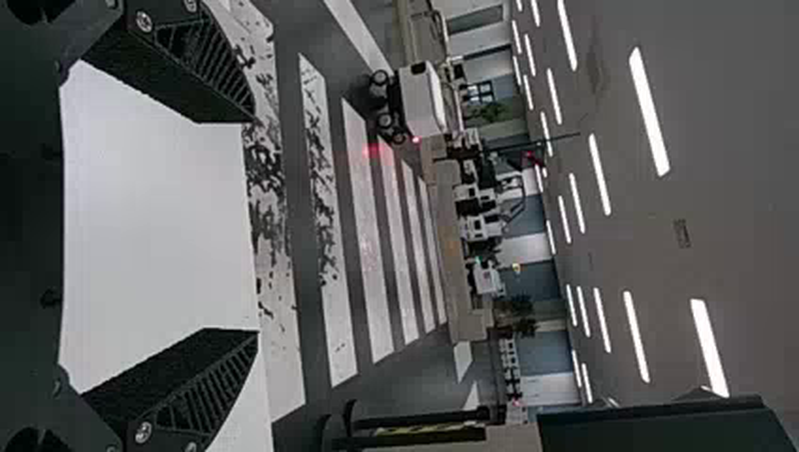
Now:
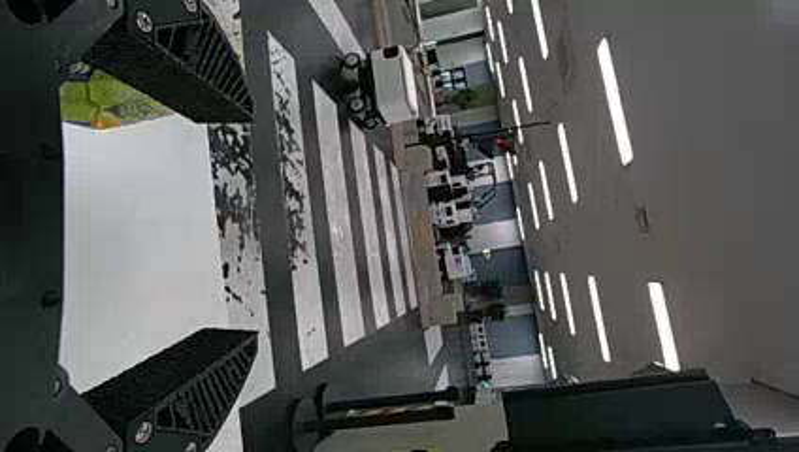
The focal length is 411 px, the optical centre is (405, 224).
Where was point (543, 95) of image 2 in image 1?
[573, 106]
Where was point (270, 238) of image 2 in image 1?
[301, 253]
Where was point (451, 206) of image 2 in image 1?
[479, 219]
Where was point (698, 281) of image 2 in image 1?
[745, 298]
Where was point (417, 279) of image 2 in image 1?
[446, 294]
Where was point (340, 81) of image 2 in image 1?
[369, 98]
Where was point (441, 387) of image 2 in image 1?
[471, 405]
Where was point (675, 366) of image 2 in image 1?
[723, 390]
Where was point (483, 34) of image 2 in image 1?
[510, 47]
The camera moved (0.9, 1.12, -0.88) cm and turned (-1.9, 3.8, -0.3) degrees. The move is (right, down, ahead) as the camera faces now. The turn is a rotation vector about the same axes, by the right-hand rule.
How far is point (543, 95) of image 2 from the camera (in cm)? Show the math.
Same point in image 1: (573, 106)
Lens distortion: small
With the camera's turn undone = (573, 106) rotated by (1.9, -3.8, 0.3) degrees = (544, 95)
Disparity in x = 544 - 543 = 1 px, too small to triangulate
Depth: about 728.5 cm
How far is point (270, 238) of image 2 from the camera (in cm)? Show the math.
Same point in image 1: (301, 253)
Lens distortion: small
With the camera's turn undone = (301, 253) rotated by (1.9, -3.8, 0.3) degrees = (272, 239)
Disparity in x = 272 - 270 = 2 px, too small to triangulate
Depth: about 237.3 cm
